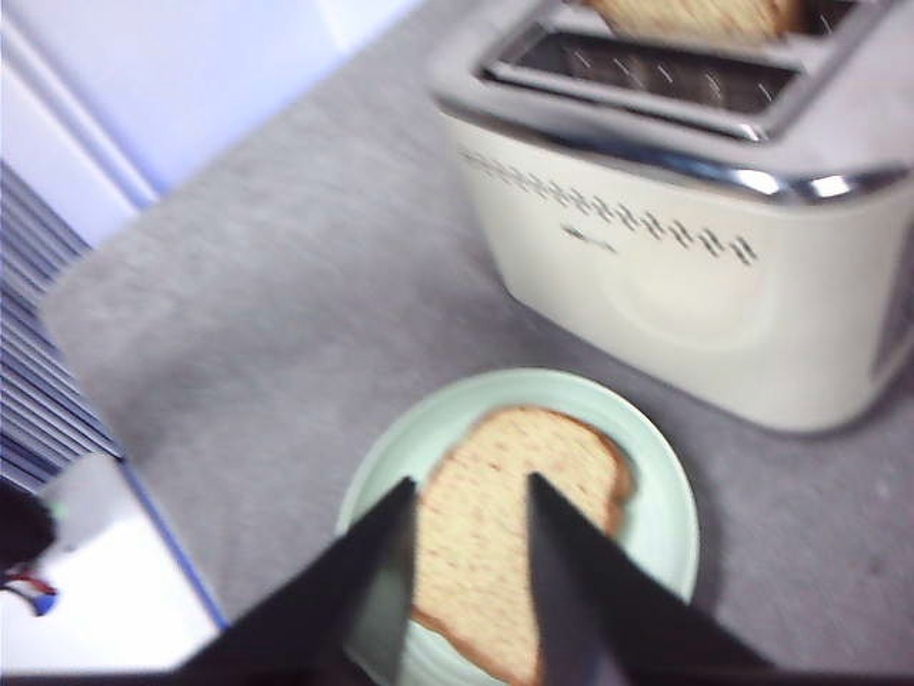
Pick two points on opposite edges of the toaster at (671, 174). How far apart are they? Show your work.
Physical size ≈ 18.2 cm
Edge pixels: (671, 39), (671, 383)
Apparent size = 383 − 39 = 344 px
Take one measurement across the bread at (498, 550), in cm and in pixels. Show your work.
Physical size ≈ 13.9 cm
Edge pixels: (452, 643), (566, 416)
Apparent size = √((566 − 452)² + (643 − 416)²) = 254 px
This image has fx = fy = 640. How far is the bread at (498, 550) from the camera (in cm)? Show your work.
Distance from the camera = focal length × physical size ÷ apparent size = 640 × 13.9 ÷ 254 = 35.0 cm
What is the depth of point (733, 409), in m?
0.353
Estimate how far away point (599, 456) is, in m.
0.361
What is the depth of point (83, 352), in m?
0.612
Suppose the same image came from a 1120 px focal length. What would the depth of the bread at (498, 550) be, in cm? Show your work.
Distance from the camera = focal length × physical size ÷ apparent size = 1120 × 13.9 ÷ 254 = 61.3 cm
